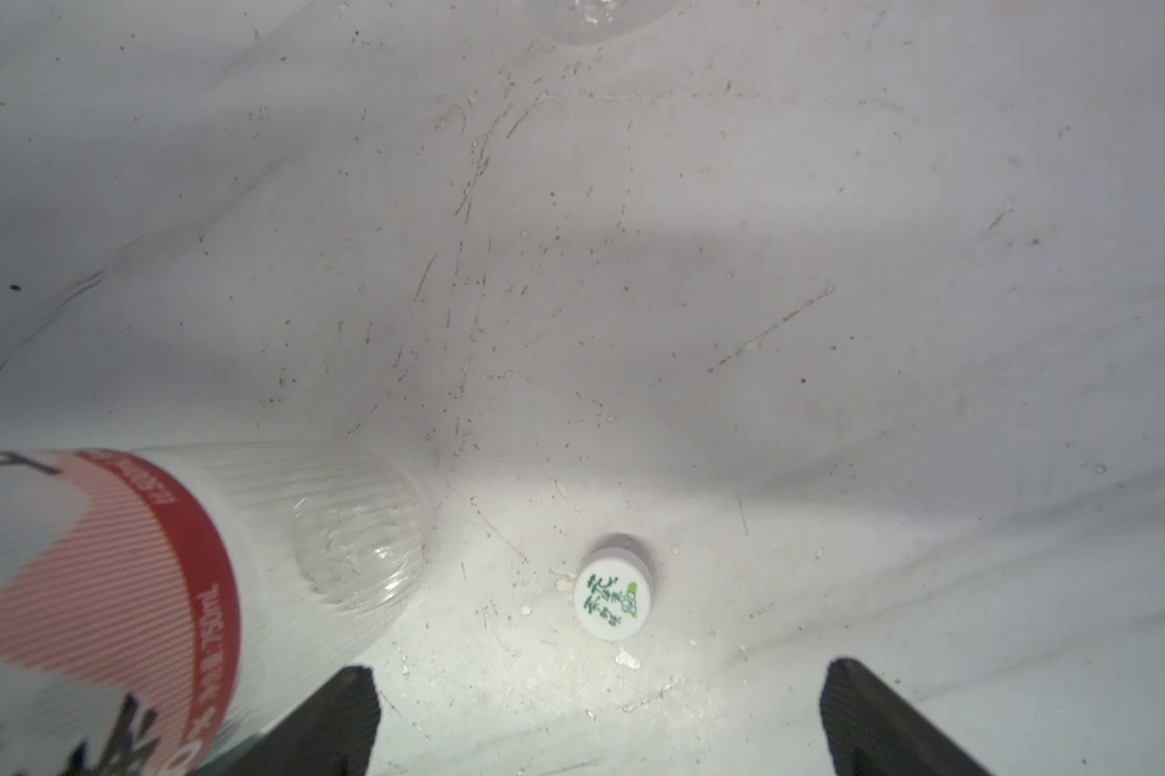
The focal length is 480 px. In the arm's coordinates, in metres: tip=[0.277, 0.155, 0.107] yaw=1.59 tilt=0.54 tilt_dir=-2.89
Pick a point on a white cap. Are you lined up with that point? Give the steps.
White cap: pixel (613, 599)
Where the gripper would land: (627, 580)
Offset right in the picture ≈ -0.005 m
Offset up in the picture ≈ -0.006 m
Picture right, in the arm's axes = (cos(yaw), sin(yaw)) = (cos(1.59), sin(1.59)) = (-0.019, 1.000)
Picture up, in the arm's axes = (-sin(yaw), cos(yaw)) = (-1.000, -0.019)
Move = offset right * picture right + offset up * picture up = -0.005 * (-0.019, 1.000) + (-0.006) * (-1.000, -0.019) = (0.006, -0.005) m
Target = tip + move = (0.277, 0.155) + (0.006, -0.005) = (0.283, 0.150) m
Length of the move = sqrt(0.006^2 + (-0.005)^2) = 0.008 m
Lined up (within 0.02 m)? 0.008 < 0.02, so yes
